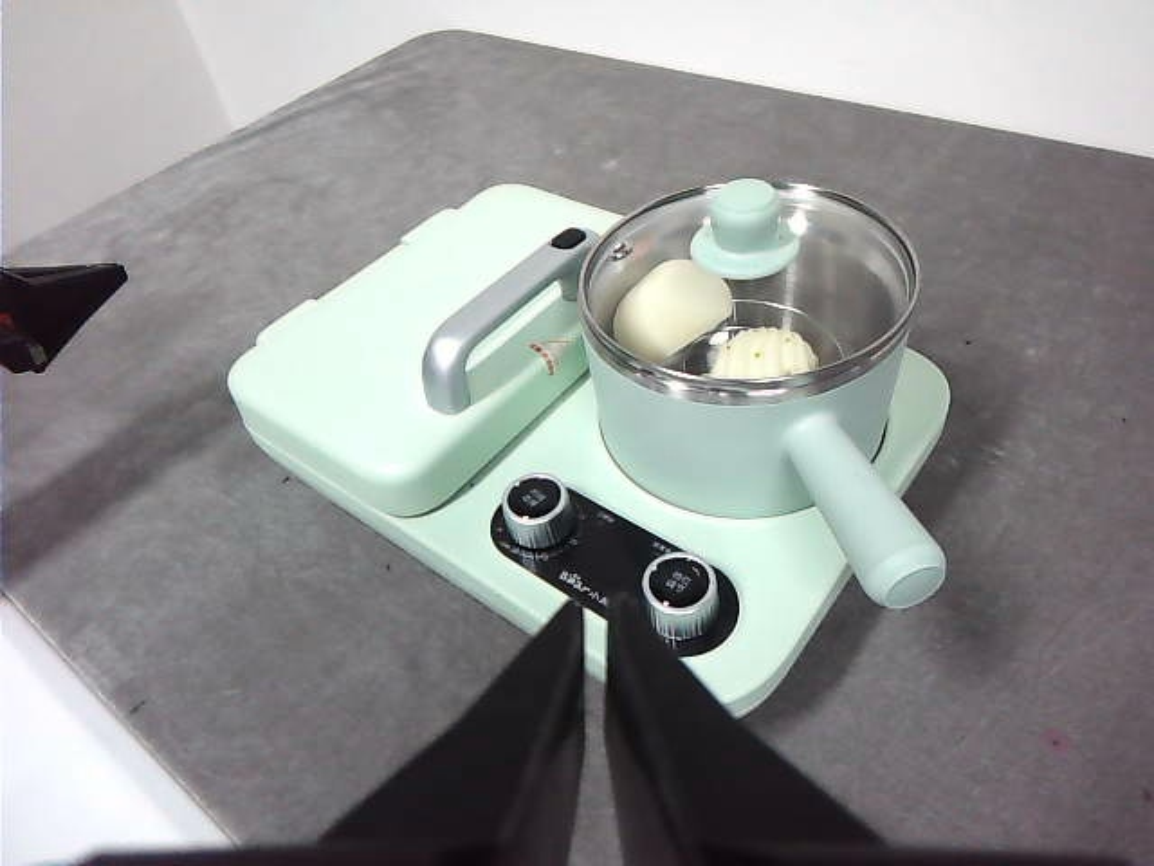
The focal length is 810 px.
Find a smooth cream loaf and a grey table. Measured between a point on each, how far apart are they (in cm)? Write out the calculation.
Smooth cream loaf: pixel (671, 305), depth: about 41.5 cm
Grey table: pixel (1118, 453), depth: about 46.5 cm
Difference in the image plane: about 27.0 cm
Depth difference = 46.5 - 41.5 = 5.0 cm
Distance = sqrt(difference in the image plane^2 + depth difference^2) = sqrt(27.0^2 + 5.0^2) = 27.5 cm
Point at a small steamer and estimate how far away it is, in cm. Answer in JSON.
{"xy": [749, 386], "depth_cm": 33.8}
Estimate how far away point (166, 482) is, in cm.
54.1
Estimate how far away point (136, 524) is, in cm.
51.8
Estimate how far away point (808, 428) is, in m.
0.35
